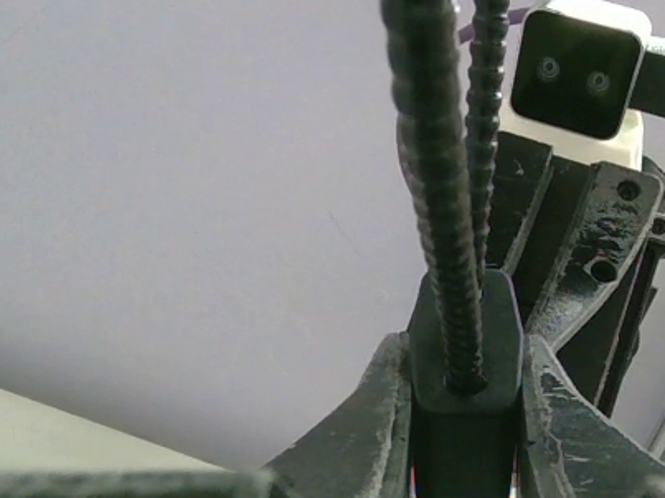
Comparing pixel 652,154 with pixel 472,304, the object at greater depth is pixel 652,154.
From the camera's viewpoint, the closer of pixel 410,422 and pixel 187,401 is pixel 410,422.
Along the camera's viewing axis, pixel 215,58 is 0.783 m out.
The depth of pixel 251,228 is 0.824 m.
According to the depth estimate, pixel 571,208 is 0.216 m from the camera.
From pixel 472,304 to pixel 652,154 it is 0.705 m.
